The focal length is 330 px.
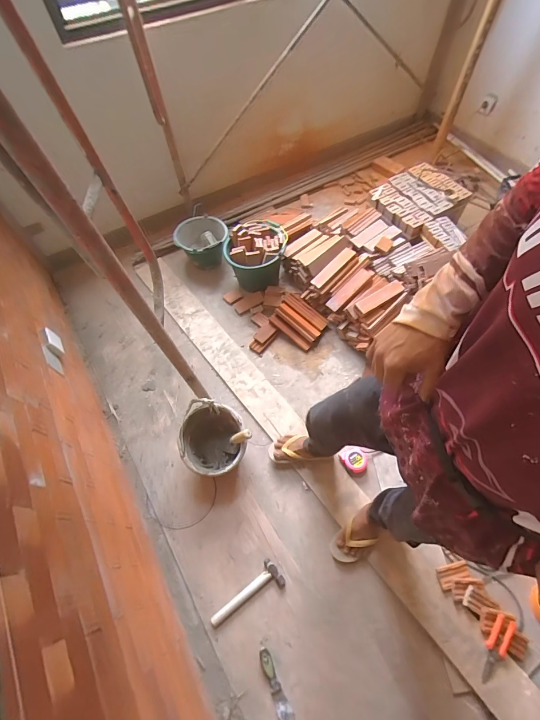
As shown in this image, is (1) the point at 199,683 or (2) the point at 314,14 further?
(2) the point at 314,14

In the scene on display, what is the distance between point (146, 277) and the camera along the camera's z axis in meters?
1.787

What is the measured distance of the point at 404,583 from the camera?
3.486 feet

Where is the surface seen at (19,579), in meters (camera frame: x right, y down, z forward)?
(-0.407, 0.356, 0.538)

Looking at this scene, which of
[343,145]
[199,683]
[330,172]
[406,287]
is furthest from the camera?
[343,145]

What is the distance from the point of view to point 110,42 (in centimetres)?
123.0

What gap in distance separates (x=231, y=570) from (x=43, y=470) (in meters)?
0.719

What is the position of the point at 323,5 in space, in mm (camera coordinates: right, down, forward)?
(241, -1599, 1497)

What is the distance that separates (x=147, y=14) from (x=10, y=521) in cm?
166.3

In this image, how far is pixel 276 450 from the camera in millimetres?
1266

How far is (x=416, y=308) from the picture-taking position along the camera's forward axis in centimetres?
42.3

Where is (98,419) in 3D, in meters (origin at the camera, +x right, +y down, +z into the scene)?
(-0.692, 0.241, 1.335)

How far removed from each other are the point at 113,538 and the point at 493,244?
1.088 meters

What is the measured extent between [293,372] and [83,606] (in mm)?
1055

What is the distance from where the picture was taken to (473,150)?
1.858m

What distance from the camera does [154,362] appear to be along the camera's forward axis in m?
1.541

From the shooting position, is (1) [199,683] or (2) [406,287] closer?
(1) [199,683]

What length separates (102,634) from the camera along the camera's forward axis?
66.9 cm

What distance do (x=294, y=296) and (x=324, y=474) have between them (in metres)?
0.821

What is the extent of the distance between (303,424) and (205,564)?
0.607 meters

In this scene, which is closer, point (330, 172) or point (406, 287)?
point (406, 287)

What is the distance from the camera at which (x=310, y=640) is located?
1.034 metres

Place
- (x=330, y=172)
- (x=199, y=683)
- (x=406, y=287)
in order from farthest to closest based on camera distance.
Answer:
(x=330, y=172) → (x=406, y=287) → (x=199, y=683)
